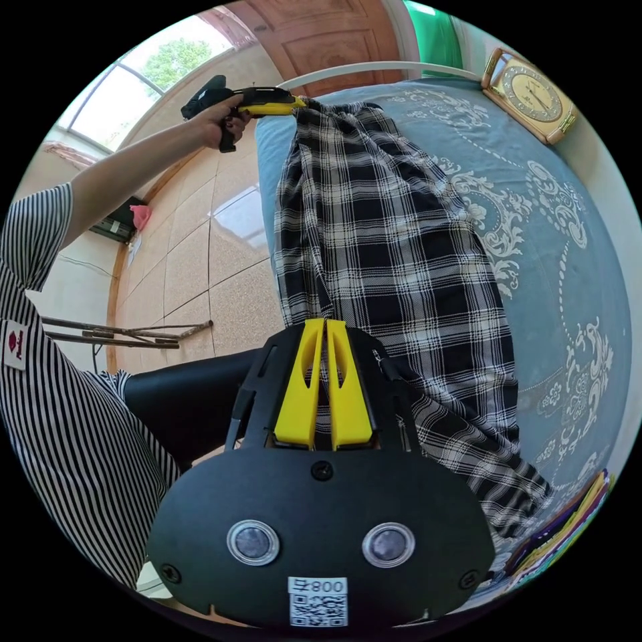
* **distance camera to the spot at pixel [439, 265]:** 18 centimetres
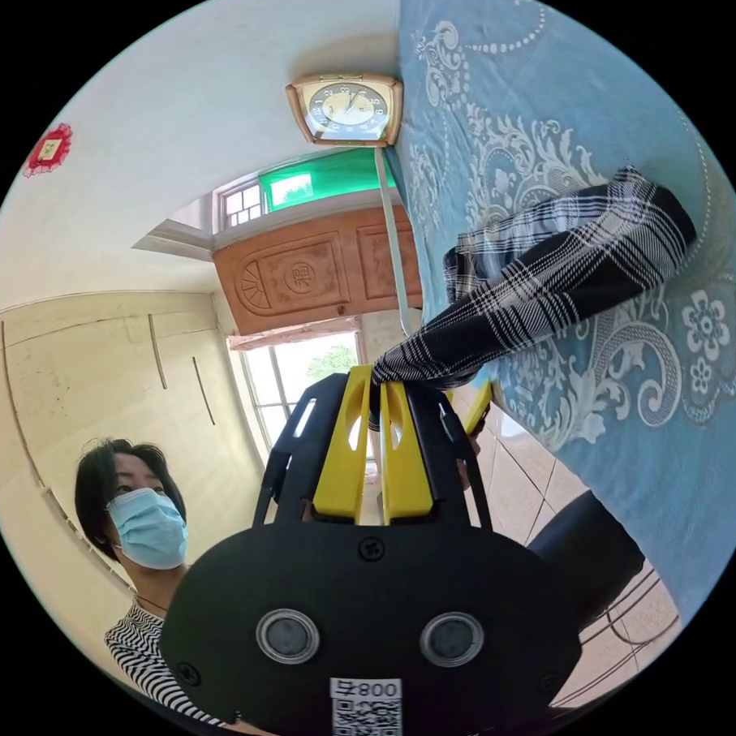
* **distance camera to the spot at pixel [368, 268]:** 155 centimetres
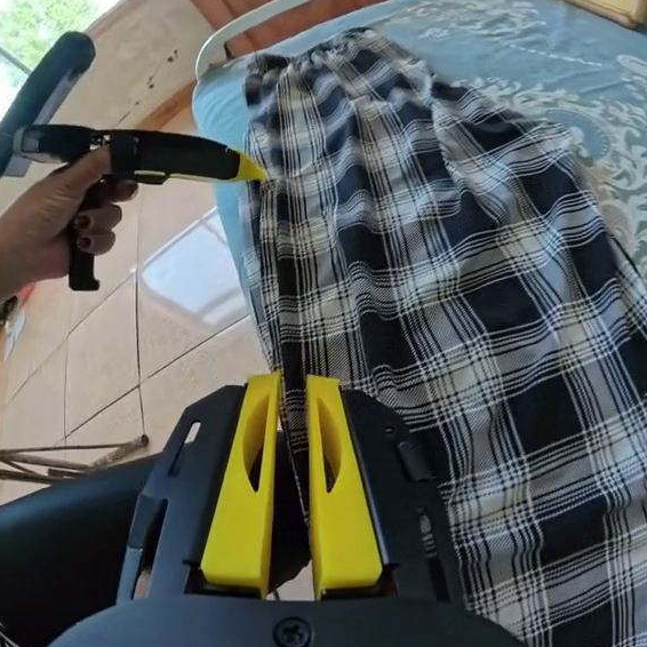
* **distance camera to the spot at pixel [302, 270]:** 18 centimetres
